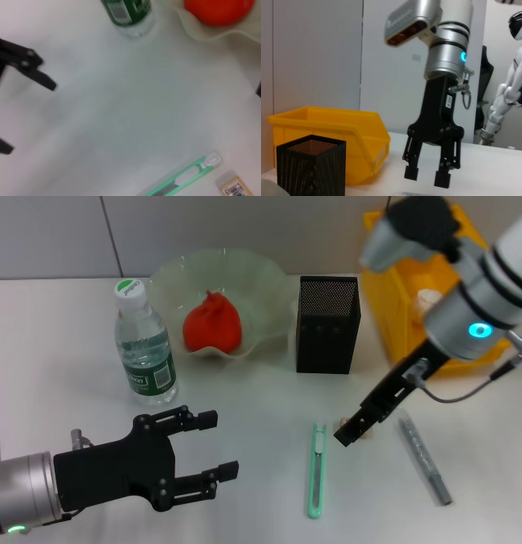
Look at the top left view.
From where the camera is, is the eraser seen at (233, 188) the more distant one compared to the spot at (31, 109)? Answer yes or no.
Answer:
No
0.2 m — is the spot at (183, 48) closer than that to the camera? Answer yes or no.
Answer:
No
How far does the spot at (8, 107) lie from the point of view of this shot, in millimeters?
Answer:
358
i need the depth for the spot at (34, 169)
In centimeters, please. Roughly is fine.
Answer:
31
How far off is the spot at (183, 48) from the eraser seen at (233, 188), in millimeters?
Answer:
174
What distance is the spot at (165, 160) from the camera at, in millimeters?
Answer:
275
